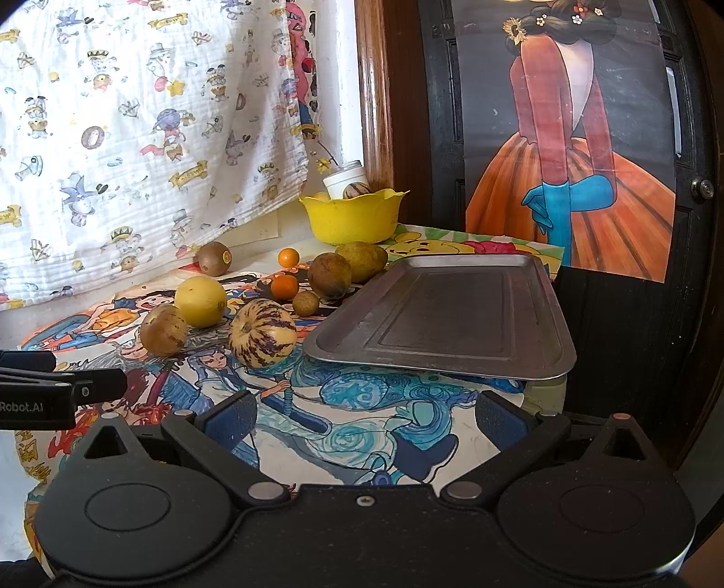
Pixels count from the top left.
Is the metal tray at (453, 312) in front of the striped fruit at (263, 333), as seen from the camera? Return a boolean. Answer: false
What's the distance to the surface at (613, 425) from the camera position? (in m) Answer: ~0.069 metres
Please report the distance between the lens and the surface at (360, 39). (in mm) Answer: ~615 millimetres
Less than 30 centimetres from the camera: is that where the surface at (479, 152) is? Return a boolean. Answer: false
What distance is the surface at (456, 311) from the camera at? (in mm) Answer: ~327 millimetres
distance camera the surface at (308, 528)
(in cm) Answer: ~4.6 centimetres
